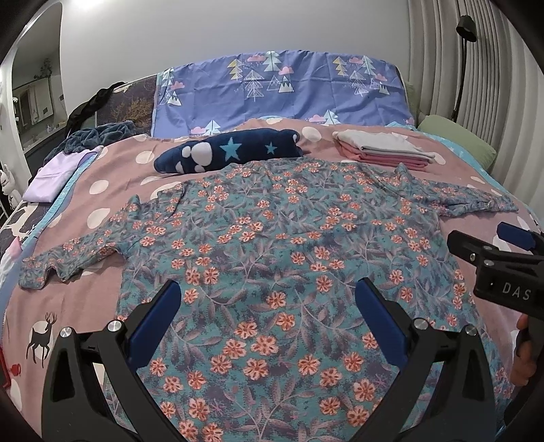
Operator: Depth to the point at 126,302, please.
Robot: 18.3 centimeters
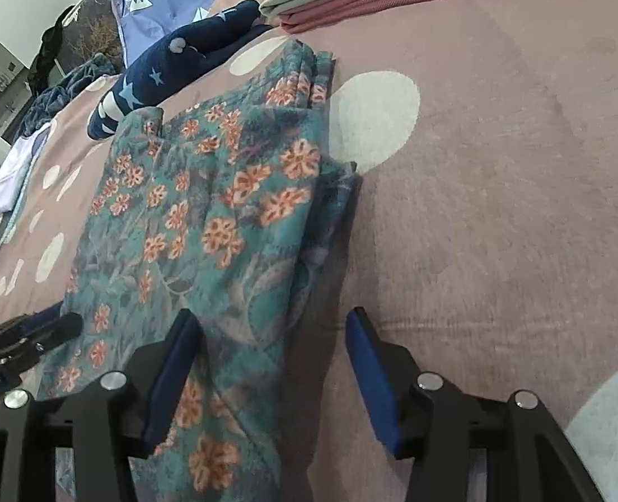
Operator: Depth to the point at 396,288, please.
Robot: 11.2 centimeters
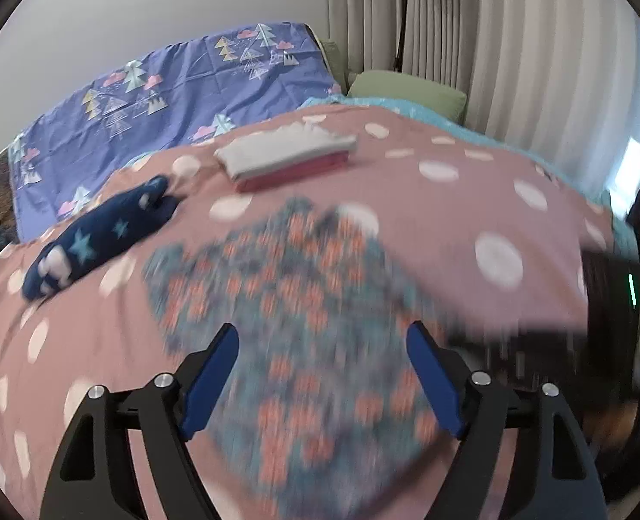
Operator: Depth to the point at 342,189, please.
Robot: 37.7 centimeters
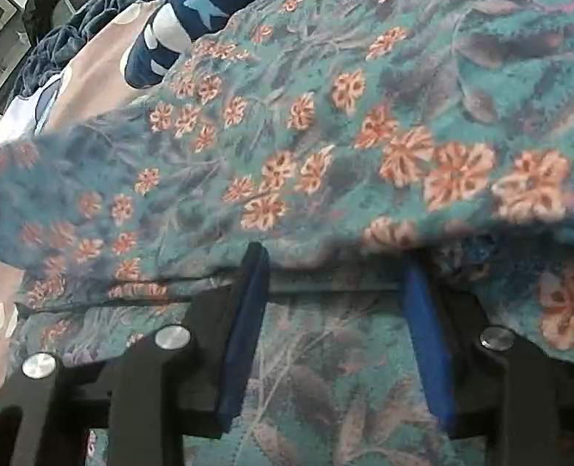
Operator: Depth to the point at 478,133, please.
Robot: 10.4 centimeters
